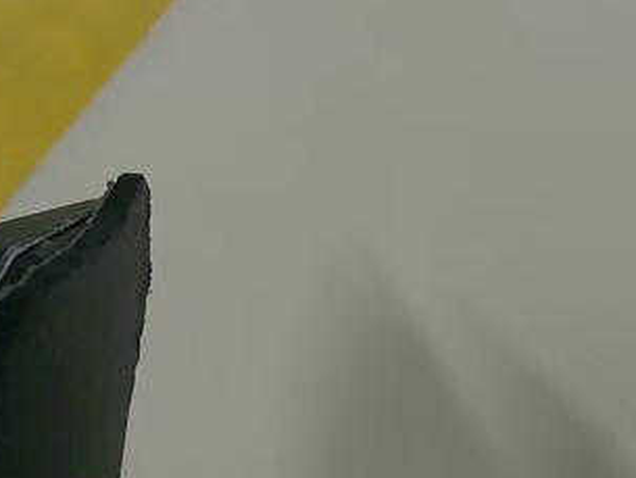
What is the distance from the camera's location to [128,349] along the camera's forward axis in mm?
93

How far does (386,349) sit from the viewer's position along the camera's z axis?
0.151 m

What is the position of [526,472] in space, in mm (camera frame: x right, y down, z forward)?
(32, 36, 124)

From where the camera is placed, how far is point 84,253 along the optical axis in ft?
0.254

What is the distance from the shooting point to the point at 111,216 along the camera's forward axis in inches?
3.53

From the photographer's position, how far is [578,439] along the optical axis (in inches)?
4.87

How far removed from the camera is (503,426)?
5.20 inches

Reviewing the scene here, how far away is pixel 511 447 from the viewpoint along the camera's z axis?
0.129 meters

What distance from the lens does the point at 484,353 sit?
14.4 centimetres

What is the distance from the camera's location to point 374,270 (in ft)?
0.539
